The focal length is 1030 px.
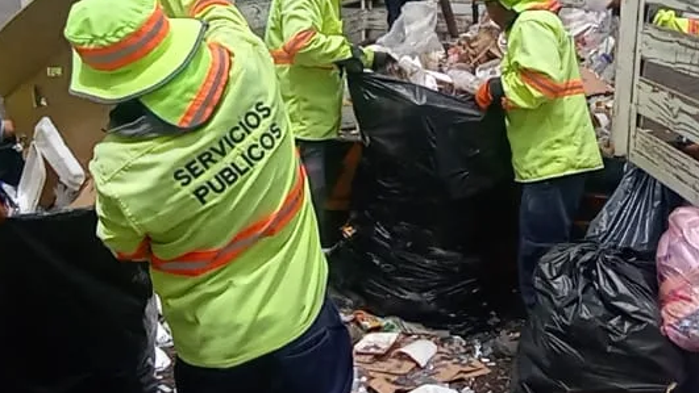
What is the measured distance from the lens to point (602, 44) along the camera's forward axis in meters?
4.71

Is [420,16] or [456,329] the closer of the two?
[456,329]

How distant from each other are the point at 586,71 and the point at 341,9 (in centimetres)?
113

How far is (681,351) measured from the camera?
3.05 m

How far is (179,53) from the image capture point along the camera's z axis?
2089 millimetres

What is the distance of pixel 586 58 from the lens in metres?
4.64

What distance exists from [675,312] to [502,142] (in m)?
1.02

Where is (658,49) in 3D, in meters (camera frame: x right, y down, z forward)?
(1.13, -0.54, 3.68)

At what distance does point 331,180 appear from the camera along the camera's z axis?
4.38m

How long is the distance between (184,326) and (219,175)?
364 mm

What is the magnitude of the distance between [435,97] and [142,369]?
147cm

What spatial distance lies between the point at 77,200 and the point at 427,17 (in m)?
2.39

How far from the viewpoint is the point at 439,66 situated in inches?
171

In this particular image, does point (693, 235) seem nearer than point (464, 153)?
Yes

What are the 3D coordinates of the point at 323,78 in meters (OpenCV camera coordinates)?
(-0.10, -0.48, 4.09)

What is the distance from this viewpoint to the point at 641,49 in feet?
12.6

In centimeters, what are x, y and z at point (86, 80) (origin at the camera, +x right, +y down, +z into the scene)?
(-54, -24, 212)

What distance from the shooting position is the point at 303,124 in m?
4.11

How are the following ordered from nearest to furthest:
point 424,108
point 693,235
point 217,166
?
1. point 217,166
2. point 693,235
3. point 424,108

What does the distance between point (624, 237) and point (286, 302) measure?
1774 mm

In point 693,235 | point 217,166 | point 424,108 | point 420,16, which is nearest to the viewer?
point 217,166

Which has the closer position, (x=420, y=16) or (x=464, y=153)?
(x=464, y=153)

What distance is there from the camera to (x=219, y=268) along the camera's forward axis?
2.22 meters
